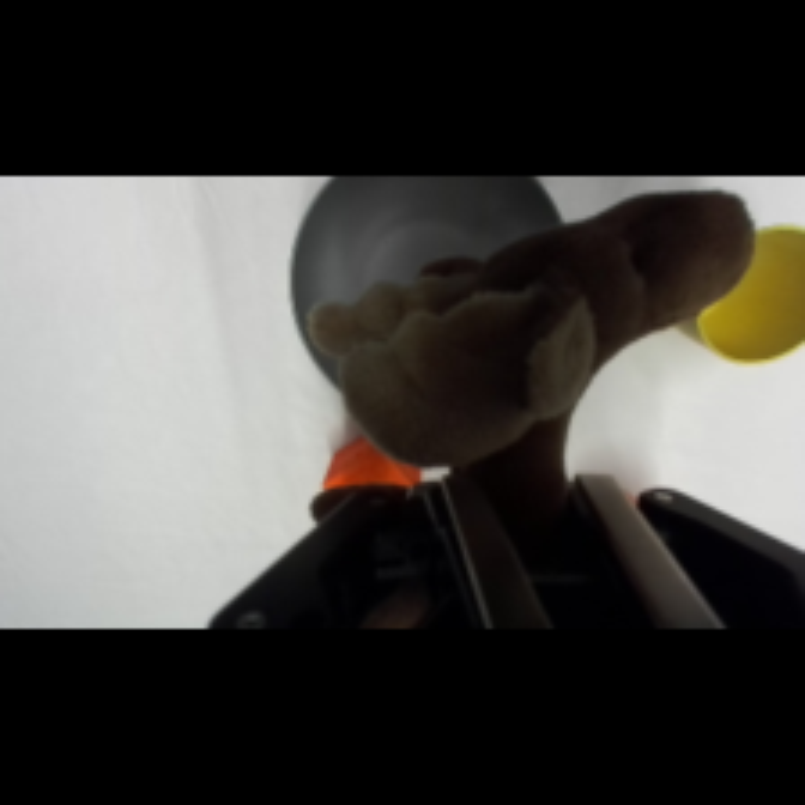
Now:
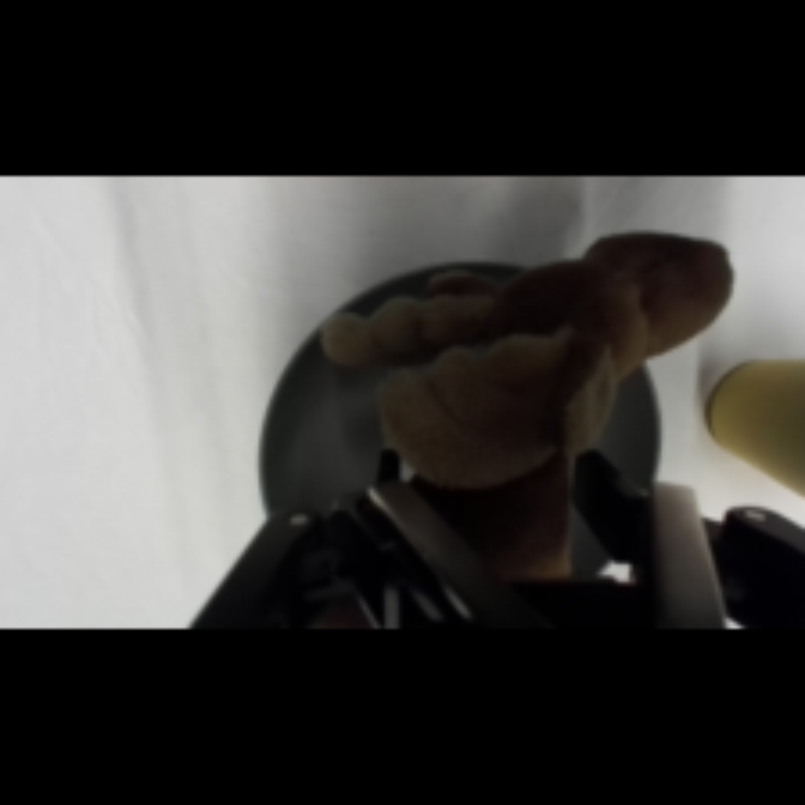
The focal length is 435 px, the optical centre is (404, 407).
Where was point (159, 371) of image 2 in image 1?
[226, 230]
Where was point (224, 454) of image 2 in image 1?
[272, 299]
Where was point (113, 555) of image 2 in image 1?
[190, 372]
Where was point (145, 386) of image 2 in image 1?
[215, 241]
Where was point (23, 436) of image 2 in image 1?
[126, 276]
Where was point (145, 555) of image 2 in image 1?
[213, 374]
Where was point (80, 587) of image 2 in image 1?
[167, 395]
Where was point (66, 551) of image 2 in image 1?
[157, 367]
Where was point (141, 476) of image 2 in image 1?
[211, 312]
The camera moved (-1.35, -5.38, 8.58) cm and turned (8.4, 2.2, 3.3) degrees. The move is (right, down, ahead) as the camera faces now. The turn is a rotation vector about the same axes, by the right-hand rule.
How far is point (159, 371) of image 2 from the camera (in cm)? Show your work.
In image 1: (226, 230)
Lens distortion: small
Corrected for the turn = (226, 230) rotated by (-8.4, -2.2, -3.3) degrees = (207, 309)
Disparity in y = 309 − 371 = -62 px
Pixels from centre = 309 − 407 = -98 px
Depth = (focal length × move down − pixels from centre × move ahead) ÷ disparity = (435 × (-5.38) − (-98) × 8.58) ÷ (-62) = (-2340.3 − (-840.84)) ÷ (-62) = -1499.46 ÷ (-62) = 24.2 cm
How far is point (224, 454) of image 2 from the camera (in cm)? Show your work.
In image 1: (272, 299)
Lens distortion: small
Corrected for the turn = (272, 299) rotated by (-8.4, -2.2, -3.3) degrees = (253, 372)
Disparity in y = 372 − 454 = -82 px
Pixels from centre = 372 − 407 = -35 px
Depth = (focal length × move down − pixels from centre × move ahead) ÷ disparity = (435 × (-5.38) − (-35) × 8.58) ÷ (-82) = (-2340.3 − (-300.3)) ÷ (-82) = -2040 ÷ (-82) = 24.9 cm
